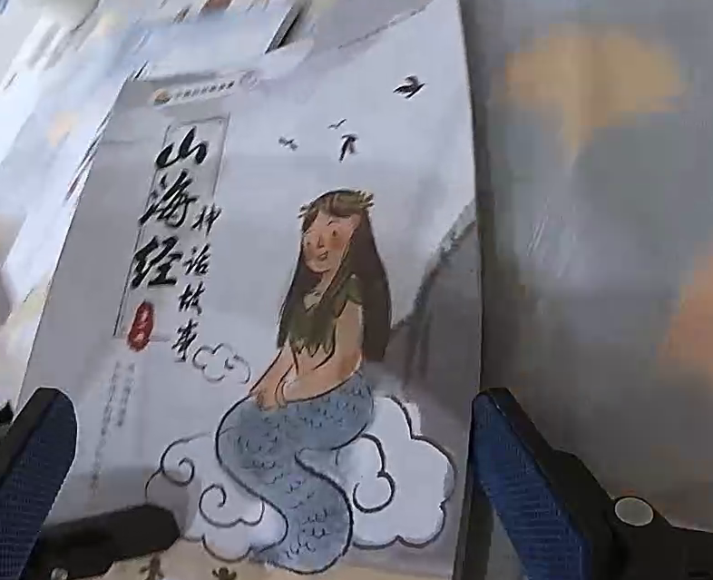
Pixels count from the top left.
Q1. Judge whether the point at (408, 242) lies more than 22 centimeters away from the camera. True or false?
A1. false

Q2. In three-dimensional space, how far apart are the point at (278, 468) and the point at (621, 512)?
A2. The distance separating the point at (278, 468) and the point at (621, 512) is roughly 9.5 centimeters.

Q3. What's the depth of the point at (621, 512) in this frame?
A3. The point at (621, 512) has a depth from the camera of 7.8 centimeters.

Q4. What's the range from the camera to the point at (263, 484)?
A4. From where the picture was taken, the point at (263, 484) is about 14.7 centimeters away.

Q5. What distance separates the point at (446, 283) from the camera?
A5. The distance between the camera and the point at (446, 283) comes out to 14.2 centimeters.

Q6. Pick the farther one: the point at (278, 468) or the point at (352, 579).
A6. Depth comparison of the point at (278, 468) and the point at (352, 579): the farther is the point at (278, 468).

